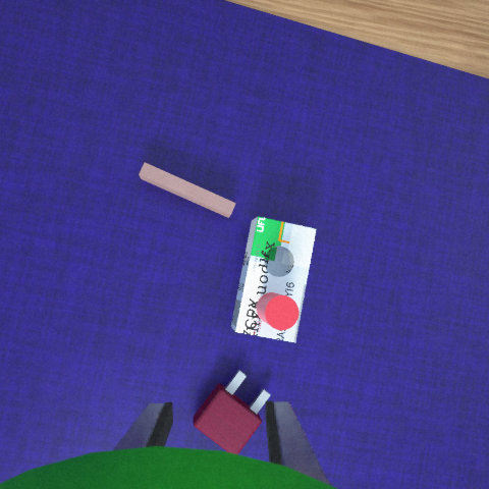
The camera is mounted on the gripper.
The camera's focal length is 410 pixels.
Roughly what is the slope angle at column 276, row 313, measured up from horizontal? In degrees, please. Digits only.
0
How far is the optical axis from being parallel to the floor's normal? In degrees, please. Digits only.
9
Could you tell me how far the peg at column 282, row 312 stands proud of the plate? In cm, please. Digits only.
3.1
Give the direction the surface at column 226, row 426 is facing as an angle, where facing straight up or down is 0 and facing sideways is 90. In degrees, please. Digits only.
0
